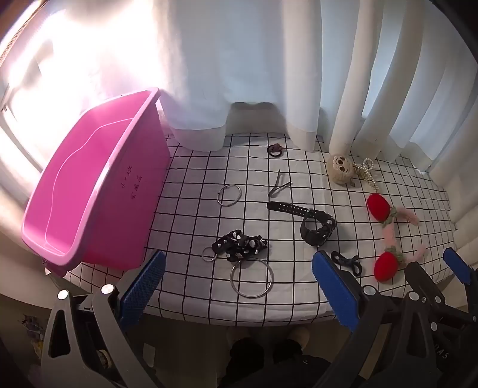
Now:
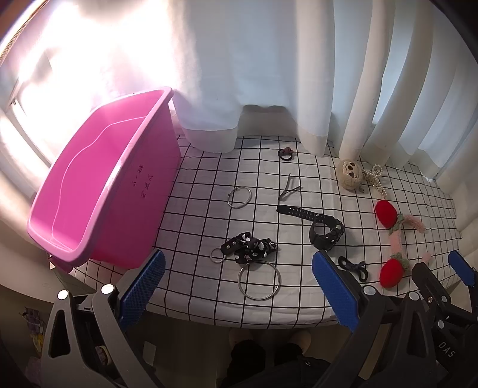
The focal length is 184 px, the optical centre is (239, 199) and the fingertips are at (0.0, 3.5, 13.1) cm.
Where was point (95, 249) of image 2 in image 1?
[87, 251]
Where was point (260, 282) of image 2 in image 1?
[253, 280]
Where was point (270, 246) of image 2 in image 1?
[261, 243]
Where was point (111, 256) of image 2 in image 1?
[104, 258]
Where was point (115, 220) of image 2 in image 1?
[106, 222]
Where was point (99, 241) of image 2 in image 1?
[91, 243]
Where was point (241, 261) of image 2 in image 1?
[233, 259]
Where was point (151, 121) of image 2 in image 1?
[139, 121]
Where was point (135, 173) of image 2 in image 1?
[124, 175]
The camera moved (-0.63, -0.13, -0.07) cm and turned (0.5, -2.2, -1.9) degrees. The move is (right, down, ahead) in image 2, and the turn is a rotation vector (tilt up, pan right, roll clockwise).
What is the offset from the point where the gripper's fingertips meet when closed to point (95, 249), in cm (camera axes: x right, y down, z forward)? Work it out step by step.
Match in image 1: (87, 251)
Lens distortion: too large to triangulate
Estimated depth ≈ 16.6 cm
Right of the camera ≈ -17.6 cm
Down from the camera ≈ 6.1 cm
From the fingertips = (right, down, depth) - fingertips = (-17.6, 6.1, 16.6) - (0.0, 3.5, 13.1) = (-17.6, 2.6, 3.5) cm
Between the fingers? no
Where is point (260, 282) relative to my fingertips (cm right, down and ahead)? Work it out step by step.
Match in image 1: (253, 280)
Lens distortion: small
Corrected for the turn = (253, 280) rotated by (-0.5, 2.2, 1.9) degrees = (257, 283)
Shift in x = 257 - 260 = -3 px, too small to triangulate
Estimated depth ≈ 29.2 cm
Right of the camera ≈ 3.7 cm
Down from the camera ≈ 14.4 cm
From the fingertips = (right, down, depth) - fingertips = (3.7, 14.4, 29.2) - (0.0, 3.5, 13.1) = (3.7, 10.9, 16.1) cm
Between the fingers? no
